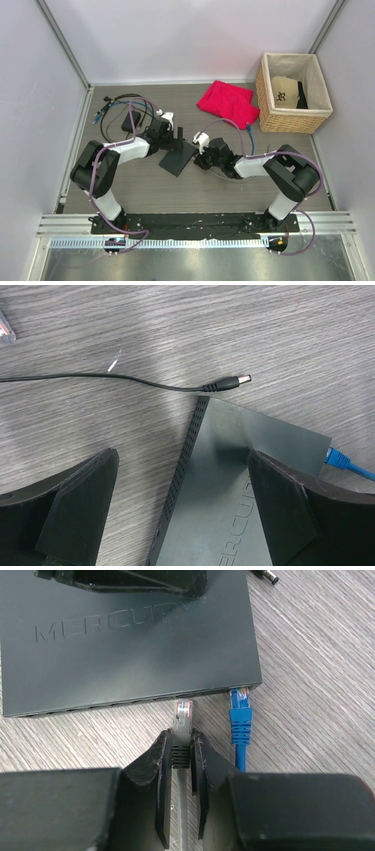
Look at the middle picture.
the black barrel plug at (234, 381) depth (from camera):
161 millimetres.
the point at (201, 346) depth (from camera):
160 millimetres.
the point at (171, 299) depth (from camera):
151 millimetres.
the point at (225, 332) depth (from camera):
162 millimetres.
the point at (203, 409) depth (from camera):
148 millimetres.
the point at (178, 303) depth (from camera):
152 millimetres.
